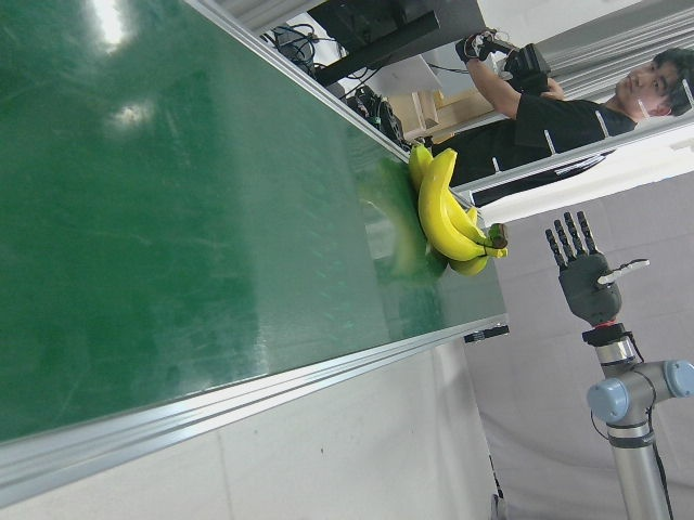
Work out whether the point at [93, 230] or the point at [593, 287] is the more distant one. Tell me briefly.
The point at [593, 287] is further.
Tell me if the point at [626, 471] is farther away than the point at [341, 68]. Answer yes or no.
No.
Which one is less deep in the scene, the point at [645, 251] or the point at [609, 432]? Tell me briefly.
The point at [609, 432] is closer.
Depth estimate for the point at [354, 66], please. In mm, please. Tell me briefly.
I'd say 1217 mm.
